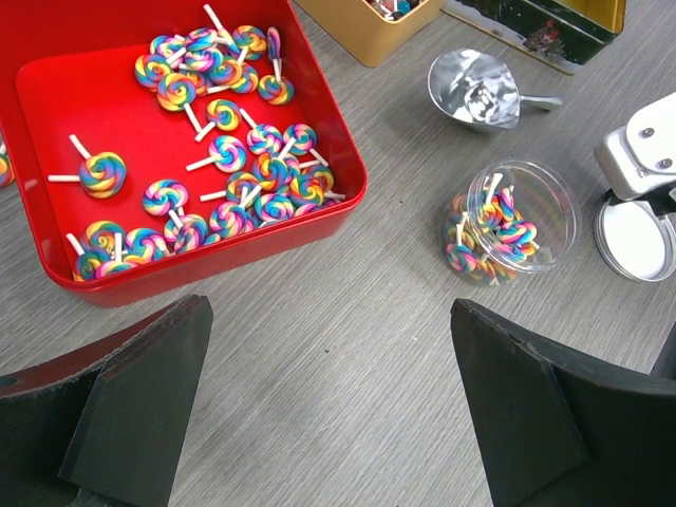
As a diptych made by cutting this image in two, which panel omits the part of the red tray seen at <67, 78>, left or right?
right
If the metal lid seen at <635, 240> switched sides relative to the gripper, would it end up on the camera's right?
no
